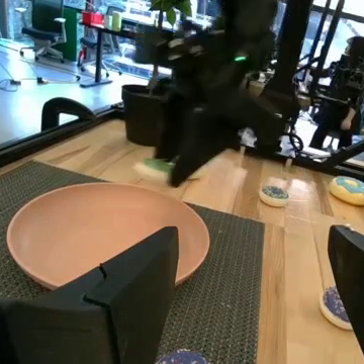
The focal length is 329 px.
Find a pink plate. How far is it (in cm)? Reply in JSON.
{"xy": [94, 238], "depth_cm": 34.8}
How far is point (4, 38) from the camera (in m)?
4.306
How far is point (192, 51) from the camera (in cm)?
28.8
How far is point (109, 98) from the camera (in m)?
3.704
